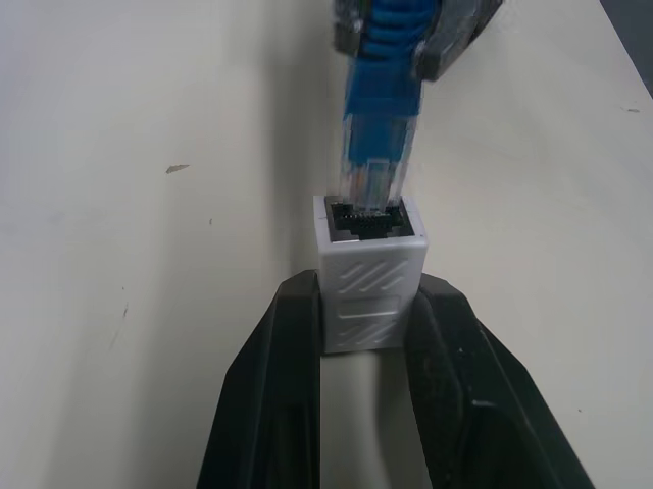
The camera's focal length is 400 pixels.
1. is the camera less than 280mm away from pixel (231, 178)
Yep.
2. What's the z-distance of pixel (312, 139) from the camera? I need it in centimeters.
13.0cm, roughly.
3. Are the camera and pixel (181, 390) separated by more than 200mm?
Nope.
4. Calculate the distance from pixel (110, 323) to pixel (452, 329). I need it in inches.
Estimated: 3.1in.
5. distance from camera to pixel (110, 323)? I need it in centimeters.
It's 9.6cm away.
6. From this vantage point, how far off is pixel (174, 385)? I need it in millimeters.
Roughly 90mm.
